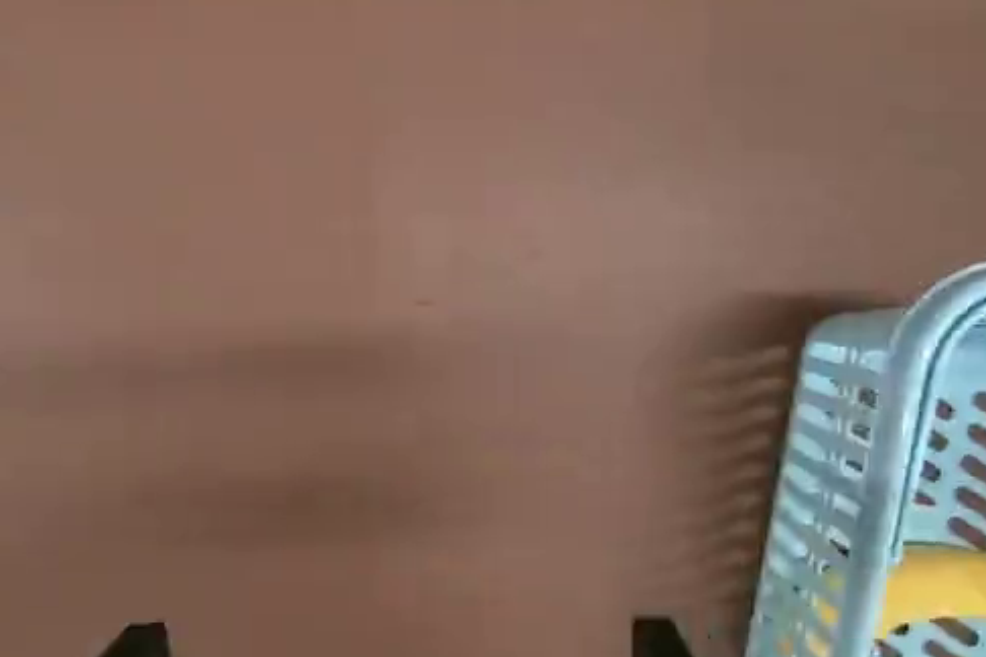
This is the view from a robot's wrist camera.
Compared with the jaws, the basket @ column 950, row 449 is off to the right.
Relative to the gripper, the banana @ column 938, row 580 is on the right.
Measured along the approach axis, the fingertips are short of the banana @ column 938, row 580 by 9 inches.
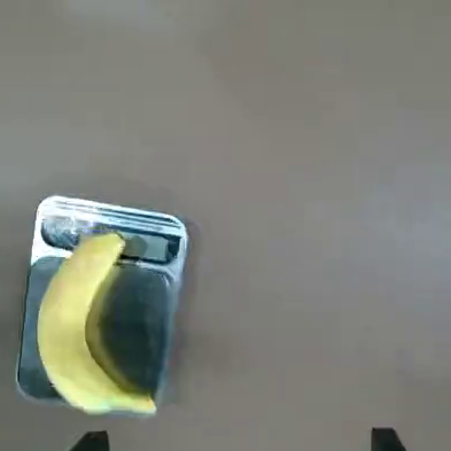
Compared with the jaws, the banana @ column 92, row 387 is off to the left.
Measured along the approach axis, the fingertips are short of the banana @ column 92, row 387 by 9 inches.
